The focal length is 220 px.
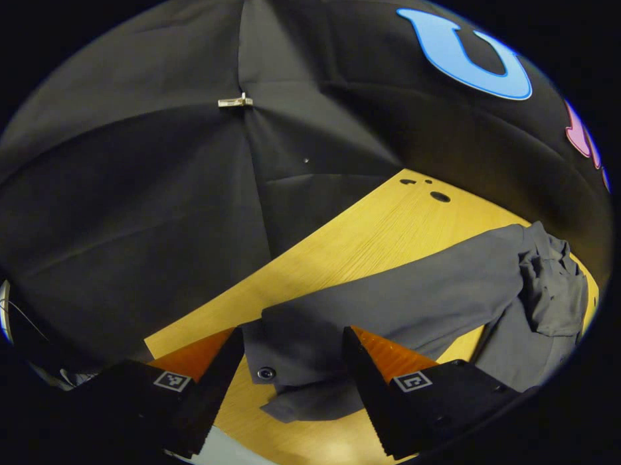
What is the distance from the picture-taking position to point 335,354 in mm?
164

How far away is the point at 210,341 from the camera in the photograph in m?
0.117

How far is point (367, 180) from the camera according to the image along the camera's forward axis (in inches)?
24.12

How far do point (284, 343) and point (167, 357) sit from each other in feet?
0.367

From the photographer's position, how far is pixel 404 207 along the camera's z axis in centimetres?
40.1

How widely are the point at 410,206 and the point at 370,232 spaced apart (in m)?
0.147

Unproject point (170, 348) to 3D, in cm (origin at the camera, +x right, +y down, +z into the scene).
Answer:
(-14.1, 13.5, 15.1)

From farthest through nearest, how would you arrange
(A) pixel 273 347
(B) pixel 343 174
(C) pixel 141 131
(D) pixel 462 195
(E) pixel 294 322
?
(B) pixel 343 174 > (D) pixel 462 195 > (C) pixel 141 131 > (E) pixel 294 322 > (A) pixel 273 347

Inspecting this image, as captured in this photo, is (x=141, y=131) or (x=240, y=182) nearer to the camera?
(x=141, y=131)

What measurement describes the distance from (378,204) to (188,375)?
1.375 feet

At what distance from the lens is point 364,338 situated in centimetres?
13.0

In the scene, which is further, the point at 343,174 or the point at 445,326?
the point at 343,174

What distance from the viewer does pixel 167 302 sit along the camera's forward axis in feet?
1.605

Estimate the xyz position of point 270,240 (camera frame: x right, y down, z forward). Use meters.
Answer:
(-0.125, 0.028, 0.660)

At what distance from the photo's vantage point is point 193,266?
0.523 meters

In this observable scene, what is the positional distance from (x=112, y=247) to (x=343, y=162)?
67.4 centimetres

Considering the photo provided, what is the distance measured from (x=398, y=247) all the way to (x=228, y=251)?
46.8 cm

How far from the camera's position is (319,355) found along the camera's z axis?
163 millimetres

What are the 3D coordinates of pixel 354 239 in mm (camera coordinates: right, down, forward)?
(67, 12, 316)

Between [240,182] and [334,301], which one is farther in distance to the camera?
[240,182]

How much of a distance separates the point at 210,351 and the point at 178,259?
1.580 feet

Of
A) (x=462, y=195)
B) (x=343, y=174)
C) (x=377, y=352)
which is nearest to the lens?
(x=377, y=352)

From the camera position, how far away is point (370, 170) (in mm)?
598
